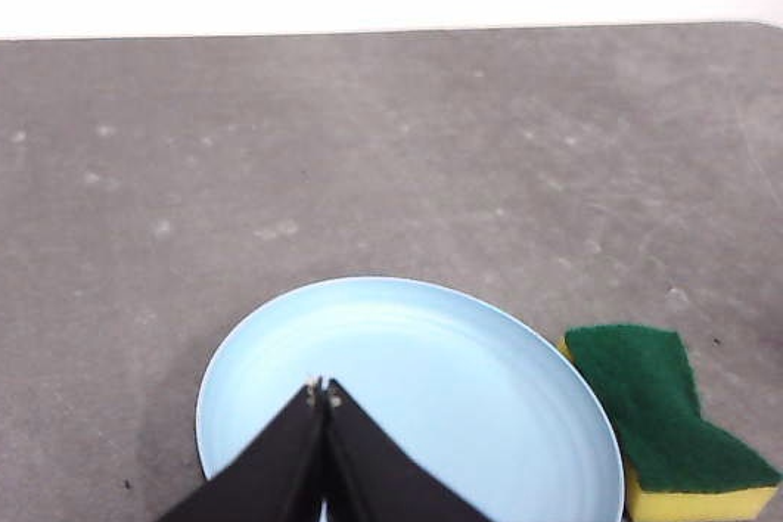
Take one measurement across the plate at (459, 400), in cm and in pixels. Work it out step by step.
Physical size ≈ 20.2 cm
Edge pixels: (209, 361), (611, 429)
Size in pixels = sqrt((611 - 209)^2 + (429 - 361)^2) = 408 px
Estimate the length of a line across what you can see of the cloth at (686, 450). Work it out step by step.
Physical size ≈ 10.4 cm
Edge pixels: (635, 325), (715, 521)
Size in pixels = sqrt((715 - 635)^2 + (521 - 325)^2) = 212 px
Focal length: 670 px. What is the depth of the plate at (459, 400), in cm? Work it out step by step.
Distance = focal length * physical size / size in pixels = 670 * 20.2 / 408 = 33.2 cm
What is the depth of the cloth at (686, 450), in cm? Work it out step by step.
Distance = focal length * physical size / size in pixels = 670 * 10.4 / 212 = 32.9 cm
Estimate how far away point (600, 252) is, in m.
0.495
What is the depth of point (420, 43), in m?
0.788
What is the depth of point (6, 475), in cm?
30.3
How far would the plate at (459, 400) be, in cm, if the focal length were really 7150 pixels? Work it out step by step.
Distance = focal length * physical size / size in pixels = 7150 * 20.2 / 408 = 354.0 cm
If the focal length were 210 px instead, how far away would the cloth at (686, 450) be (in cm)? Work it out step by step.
Distance = focal length * physical size / size in pixels = 210 * 10.4 / 212 = 10.3 cm
